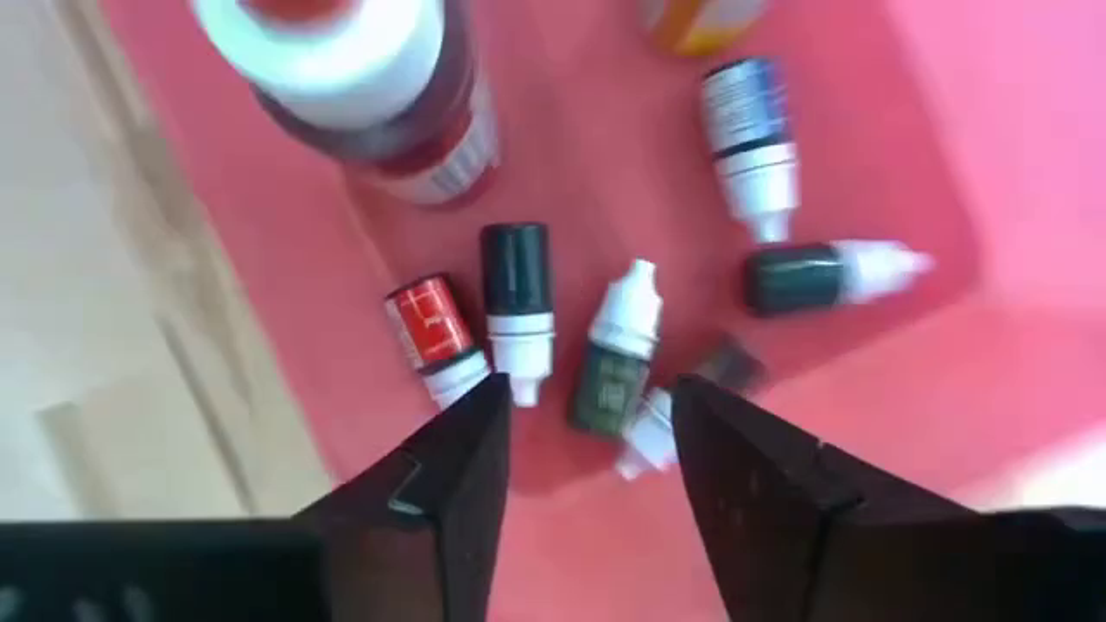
Q1. the bottle at pixel (628, 318), width
Report lengths in cm.
A1. The bottle at pixel (628, 318): about 1.8 centimetres.

Q2. Pick the nearer of the white cap at pixel (343, 69) and the bottle at pixel (628, 318).
A2. Should be the white cap.

Q3. Compute the real length of the bottle at pixel (628, 318). Report lengths in cm.
A3. 4.9 centimetres end to end.

